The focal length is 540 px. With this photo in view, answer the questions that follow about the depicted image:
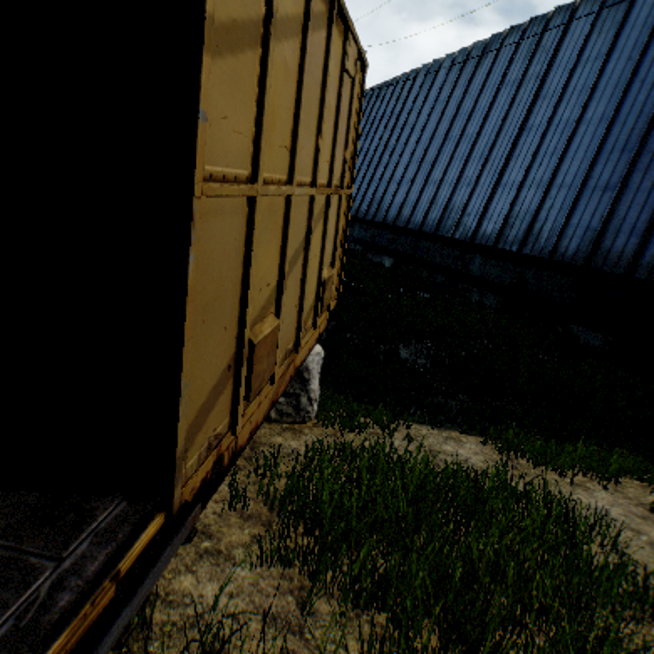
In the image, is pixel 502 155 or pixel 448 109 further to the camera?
pixel 448 109

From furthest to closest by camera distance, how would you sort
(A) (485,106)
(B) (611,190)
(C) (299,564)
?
(A) (485,106)
(B) (611,190)
(C) (299,564)

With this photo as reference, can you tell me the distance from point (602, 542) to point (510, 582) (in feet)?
5.77

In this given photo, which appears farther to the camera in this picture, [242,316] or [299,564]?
[299,564]

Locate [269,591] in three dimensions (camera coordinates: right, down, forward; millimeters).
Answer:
(-361, 1638, 3562)

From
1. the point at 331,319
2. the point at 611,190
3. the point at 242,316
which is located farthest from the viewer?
the point at 611,190

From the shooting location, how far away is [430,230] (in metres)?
22.8

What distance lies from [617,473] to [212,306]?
5.44m

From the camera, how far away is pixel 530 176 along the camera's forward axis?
1764cm

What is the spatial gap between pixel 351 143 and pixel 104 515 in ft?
18.0

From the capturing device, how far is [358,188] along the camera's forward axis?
3261 centimetres

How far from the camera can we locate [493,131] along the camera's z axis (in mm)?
20682

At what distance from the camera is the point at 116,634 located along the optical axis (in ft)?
6.55

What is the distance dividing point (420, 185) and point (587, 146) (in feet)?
33.5

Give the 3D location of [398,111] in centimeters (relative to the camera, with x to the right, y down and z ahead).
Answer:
(430, -1306, 3116)

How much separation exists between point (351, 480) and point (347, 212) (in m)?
3.61

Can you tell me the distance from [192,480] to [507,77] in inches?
899

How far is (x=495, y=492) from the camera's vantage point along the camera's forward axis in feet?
15.1

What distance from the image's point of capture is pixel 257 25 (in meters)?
2.65

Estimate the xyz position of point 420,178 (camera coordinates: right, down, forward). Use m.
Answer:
(4.52, -7.26, 25.36)

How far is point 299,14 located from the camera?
11.1 ft

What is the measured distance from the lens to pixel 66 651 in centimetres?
188

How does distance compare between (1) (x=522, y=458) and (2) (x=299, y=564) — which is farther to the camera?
(1) (x=522, y=458)
